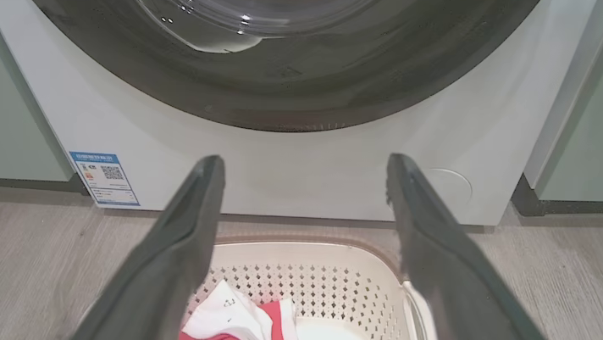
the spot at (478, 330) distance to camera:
6 cm.
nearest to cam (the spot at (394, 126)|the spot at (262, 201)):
The spot at (394, 126).
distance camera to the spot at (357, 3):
38 cm.
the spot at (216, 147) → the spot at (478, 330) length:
49 cm.
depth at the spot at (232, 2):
41 cm.
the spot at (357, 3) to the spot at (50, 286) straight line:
56 cm.
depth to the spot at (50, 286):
61 cm.
